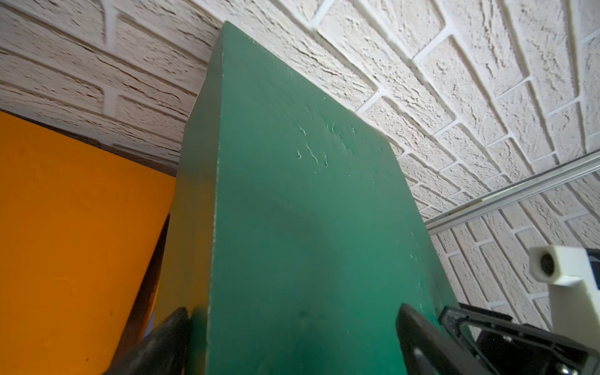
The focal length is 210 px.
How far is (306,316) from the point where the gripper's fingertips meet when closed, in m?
0.02

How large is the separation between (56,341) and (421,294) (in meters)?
0.34

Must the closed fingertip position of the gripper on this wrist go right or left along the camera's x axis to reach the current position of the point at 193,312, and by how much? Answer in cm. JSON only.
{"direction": "left", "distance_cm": 4.4}

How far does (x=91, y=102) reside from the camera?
271 millimetres

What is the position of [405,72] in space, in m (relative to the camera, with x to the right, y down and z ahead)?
(0.151, -0.154, 0.288)

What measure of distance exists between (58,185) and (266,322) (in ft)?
1.06

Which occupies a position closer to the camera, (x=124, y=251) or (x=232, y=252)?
(x=232, y=252)

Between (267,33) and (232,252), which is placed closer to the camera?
(232,252)

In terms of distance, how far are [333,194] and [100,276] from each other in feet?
0.91

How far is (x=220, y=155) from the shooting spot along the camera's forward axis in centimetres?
11.8

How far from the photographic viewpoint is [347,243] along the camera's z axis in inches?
6.06

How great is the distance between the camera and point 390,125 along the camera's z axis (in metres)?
0.36

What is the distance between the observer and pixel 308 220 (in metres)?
0.14

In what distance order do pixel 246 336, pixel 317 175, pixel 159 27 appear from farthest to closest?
pixel 159 27
pixel 317 175
pixel 246 336

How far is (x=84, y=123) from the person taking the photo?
292 mm

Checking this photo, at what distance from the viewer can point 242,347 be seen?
0.276ft

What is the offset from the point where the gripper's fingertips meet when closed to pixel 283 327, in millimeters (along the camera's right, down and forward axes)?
(-6, 8, 3)

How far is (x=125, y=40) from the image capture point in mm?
222

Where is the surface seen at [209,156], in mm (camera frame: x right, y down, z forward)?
(-52, -20, 127)

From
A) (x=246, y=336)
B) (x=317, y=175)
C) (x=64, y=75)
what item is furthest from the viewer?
(x=64, y=75)

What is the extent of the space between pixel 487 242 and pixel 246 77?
0.80m

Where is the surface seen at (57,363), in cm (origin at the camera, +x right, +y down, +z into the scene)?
(-22.2, 14.8, 19.5)

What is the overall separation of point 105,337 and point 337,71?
1.282 ft

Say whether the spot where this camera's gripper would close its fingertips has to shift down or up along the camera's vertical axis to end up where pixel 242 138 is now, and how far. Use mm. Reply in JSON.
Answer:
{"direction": "up", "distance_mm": 83}

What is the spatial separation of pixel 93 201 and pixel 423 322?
36.0 cm

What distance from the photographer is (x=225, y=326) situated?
83 millimetres

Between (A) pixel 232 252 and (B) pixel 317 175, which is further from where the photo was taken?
(B) pixel 317 175
